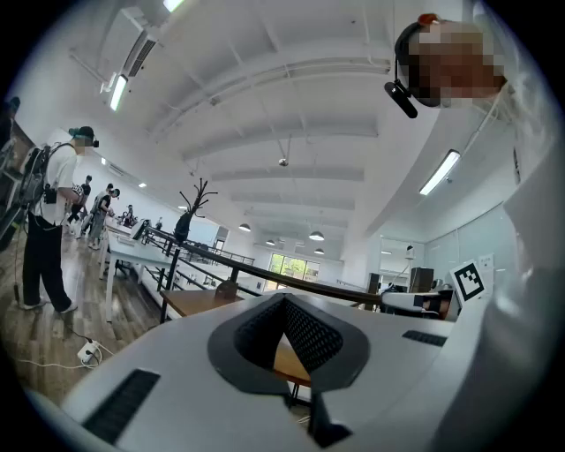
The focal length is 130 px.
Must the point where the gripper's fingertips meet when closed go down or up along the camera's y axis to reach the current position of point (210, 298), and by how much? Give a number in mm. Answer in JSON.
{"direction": "down", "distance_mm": 487}

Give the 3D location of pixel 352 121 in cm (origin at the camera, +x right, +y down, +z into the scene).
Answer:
(135.4, -198.0, 197.2)

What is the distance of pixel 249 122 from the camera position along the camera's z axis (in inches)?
98.12

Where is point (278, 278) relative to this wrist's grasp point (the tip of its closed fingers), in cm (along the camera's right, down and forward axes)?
(-2.7, 40.0, 100.9)

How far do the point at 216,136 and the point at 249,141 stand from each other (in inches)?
38.37

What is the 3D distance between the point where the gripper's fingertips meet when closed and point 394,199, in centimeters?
198.9

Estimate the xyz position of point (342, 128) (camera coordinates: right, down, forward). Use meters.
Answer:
(1.218, -1.948, 2.188)

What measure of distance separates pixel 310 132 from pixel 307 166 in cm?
113.5

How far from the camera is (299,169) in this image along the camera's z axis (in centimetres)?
372.3

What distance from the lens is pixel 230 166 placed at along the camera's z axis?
4160 millimetres

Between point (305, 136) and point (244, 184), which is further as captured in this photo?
point (244, 184)

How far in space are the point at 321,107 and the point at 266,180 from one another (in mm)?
2968

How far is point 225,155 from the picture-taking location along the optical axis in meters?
3.675

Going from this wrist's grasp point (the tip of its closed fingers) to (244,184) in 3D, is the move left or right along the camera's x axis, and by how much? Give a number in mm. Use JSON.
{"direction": "left", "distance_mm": 1442}

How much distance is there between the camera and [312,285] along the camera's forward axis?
3.383 feet

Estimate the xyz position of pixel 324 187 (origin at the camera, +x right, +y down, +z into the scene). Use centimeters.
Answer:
(138.6, -123.1, 406.5)

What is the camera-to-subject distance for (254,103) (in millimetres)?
2032

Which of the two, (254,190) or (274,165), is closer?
(274,165)

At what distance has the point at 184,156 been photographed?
3.772 meters

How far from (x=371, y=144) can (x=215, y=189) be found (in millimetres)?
5713

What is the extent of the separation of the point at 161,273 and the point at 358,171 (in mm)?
4732

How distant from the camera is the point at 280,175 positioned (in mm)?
4016

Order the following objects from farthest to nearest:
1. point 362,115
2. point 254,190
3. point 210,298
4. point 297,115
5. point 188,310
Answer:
point 254,190, point 297,115, point 362,115, point 210,298, point 188,310

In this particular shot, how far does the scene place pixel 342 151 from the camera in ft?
8.916

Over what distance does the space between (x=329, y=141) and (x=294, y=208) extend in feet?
10.797

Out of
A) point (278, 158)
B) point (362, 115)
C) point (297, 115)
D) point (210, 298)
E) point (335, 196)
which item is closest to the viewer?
point (210, 298)

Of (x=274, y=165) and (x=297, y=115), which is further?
(x=274, y=165)
